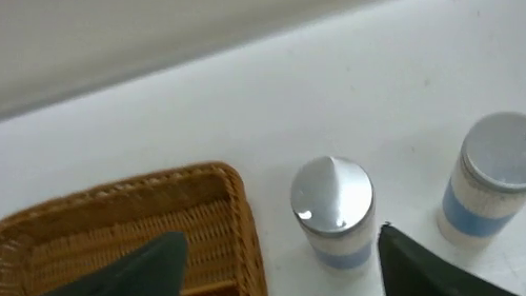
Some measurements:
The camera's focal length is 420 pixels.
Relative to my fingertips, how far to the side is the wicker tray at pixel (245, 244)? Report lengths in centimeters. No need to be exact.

left: 4

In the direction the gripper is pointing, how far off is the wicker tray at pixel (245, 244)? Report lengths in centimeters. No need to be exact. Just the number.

12

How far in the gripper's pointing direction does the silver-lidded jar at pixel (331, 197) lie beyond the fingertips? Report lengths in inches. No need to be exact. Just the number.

4

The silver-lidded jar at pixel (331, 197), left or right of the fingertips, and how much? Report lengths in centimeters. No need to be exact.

right: 3

